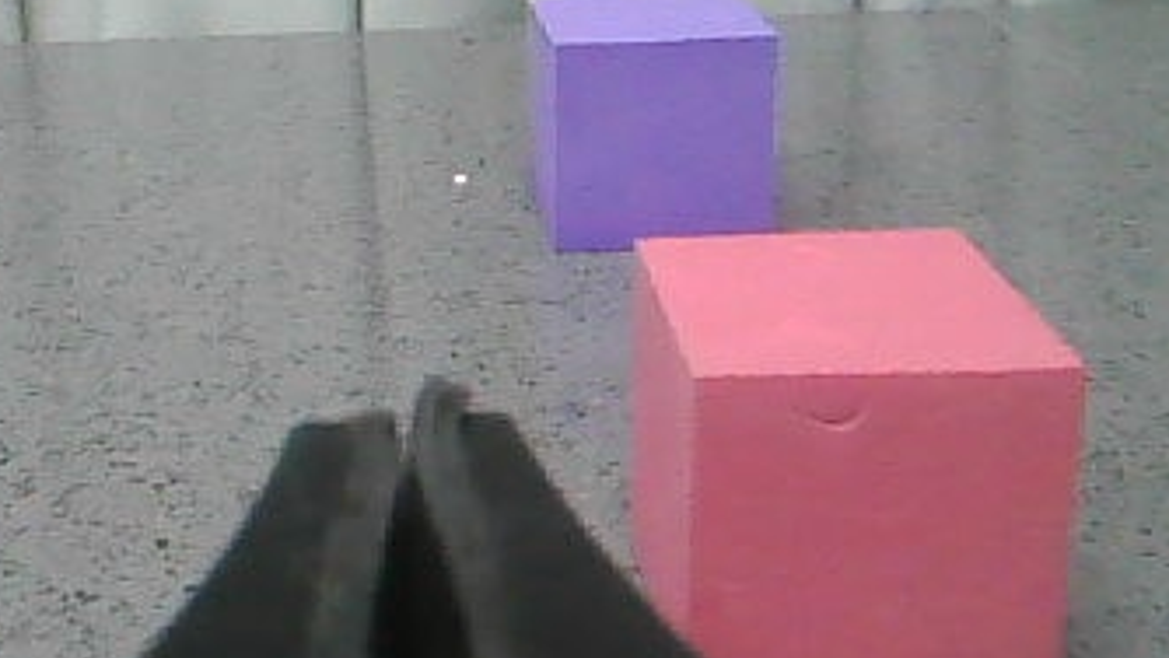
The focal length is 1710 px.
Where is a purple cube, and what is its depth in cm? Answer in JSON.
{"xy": [656, 85], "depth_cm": 45.9}
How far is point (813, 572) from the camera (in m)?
0.27
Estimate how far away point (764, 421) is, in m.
0.26
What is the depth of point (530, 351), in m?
0.41
